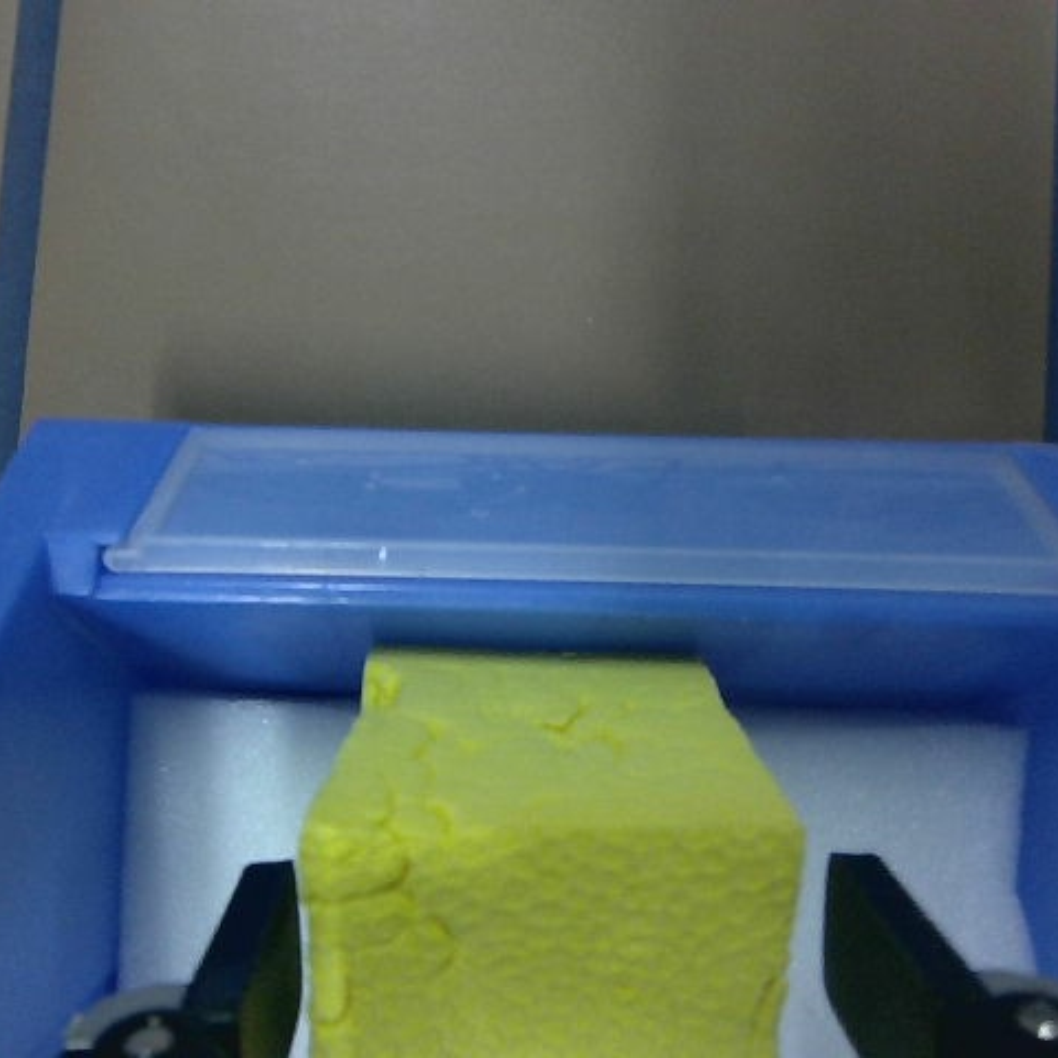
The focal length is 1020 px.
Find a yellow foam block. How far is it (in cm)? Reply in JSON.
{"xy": [552, 858], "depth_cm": 12.2}
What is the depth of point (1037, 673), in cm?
17.7
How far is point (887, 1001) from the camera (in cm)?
12.8
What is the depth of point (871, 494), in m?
0.170
